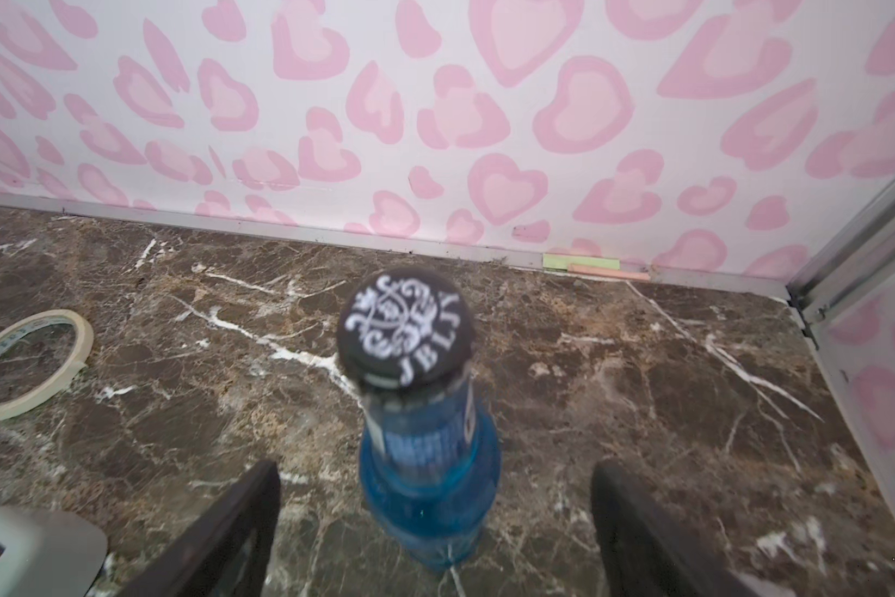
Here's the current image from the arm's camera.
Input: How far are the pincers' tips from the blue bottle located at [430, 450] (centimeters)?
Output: 1.4 cm
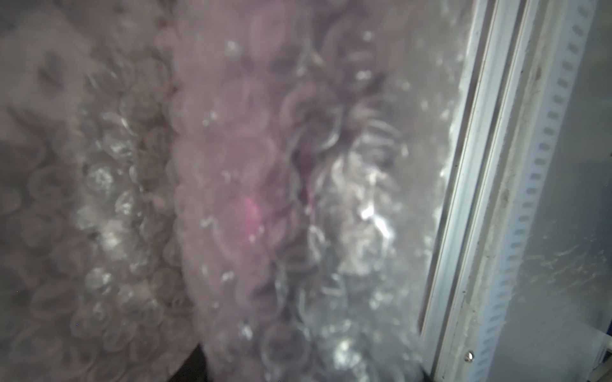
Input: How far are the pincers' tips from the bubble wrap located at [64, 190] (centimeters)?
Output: 9.1 cm
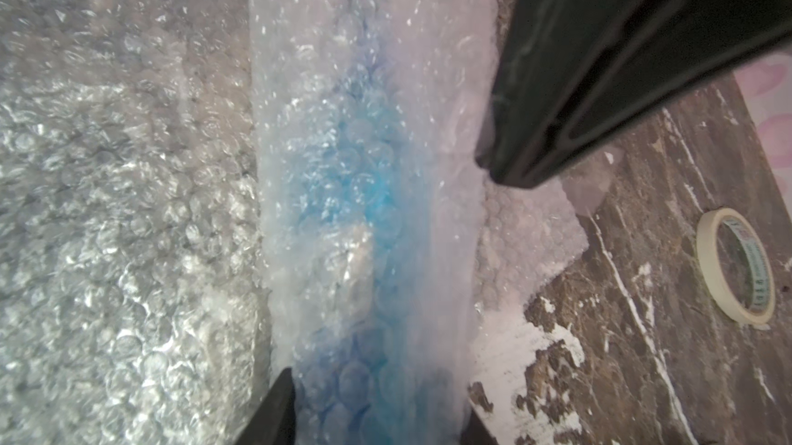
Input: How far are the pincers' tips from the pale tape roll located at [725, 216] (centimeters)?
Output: 37.1 cm
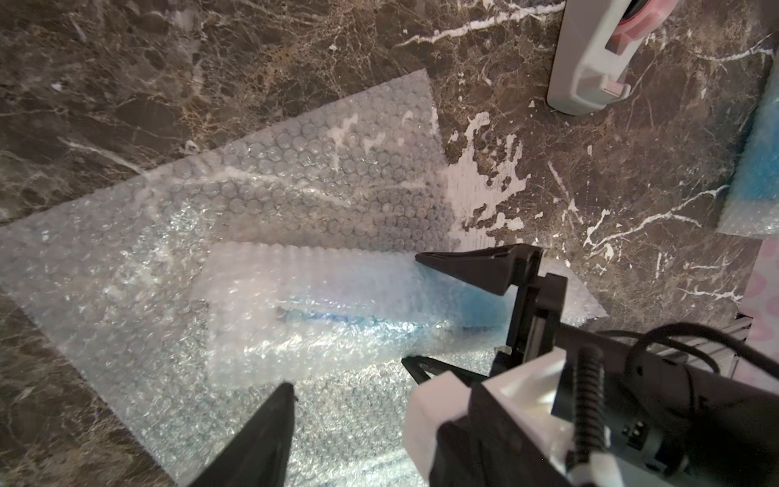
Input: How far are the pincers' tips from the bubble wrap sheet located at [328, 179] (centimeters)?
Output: 15.7 cm
